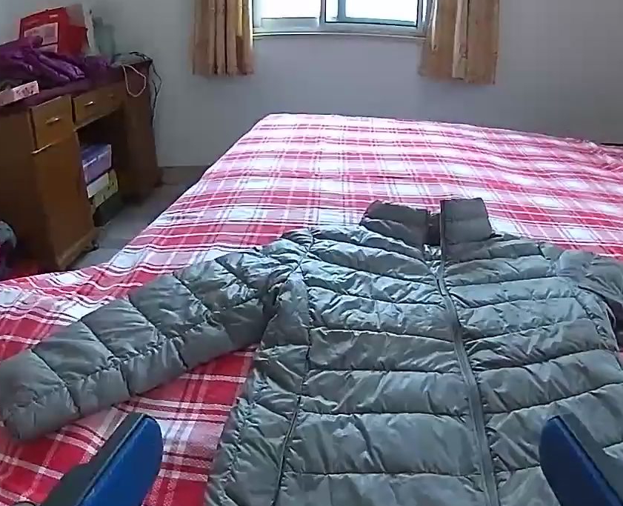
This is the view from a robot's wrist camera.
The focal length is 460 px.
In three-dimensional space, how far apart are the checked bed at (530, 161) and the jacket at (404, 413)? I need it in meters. 1.068m.
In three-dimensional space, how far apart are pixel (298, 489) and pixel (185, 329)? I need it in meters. 0.235m.
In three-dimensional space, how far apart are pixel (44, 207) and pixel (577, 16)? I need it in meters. 2.682m.
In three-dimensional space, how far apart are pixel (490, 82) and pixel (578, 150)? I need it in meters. 0.905m.
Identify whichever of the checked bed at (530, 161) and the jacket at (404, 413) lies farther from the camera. The checked bed.
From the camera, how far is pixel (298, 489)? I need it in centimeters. 32.7cm.
